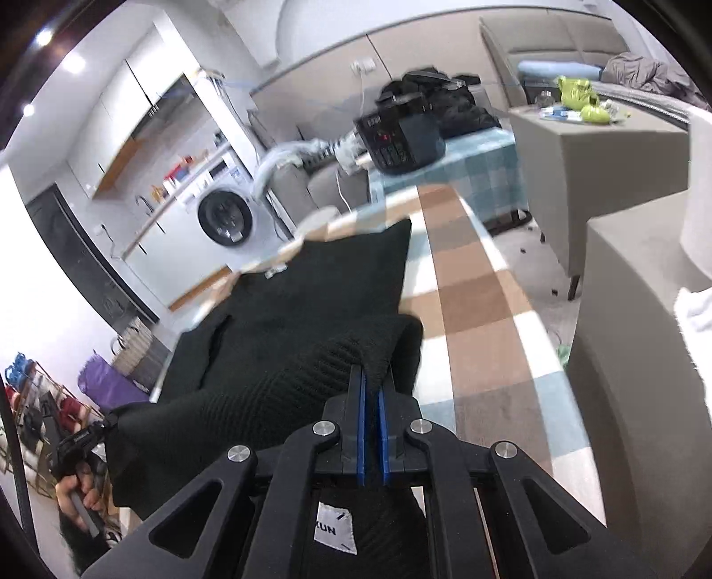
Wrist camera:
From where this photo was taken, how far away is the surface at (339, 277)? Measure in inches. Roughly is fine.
Around 14 inches.

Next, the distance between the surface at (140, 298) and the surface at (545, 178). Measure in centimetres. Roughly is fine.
Looks like 365 centimetres.

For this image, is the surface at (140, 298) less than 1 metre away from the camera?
no

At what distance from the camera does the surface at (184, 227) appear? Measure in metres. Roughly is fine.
Roughly 2.09 metres from the viewpoint.

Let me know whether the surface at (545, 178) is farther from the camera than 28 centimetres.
yes

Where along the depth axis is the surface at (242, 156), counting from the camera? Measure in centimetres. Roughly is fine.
167 centimetres.

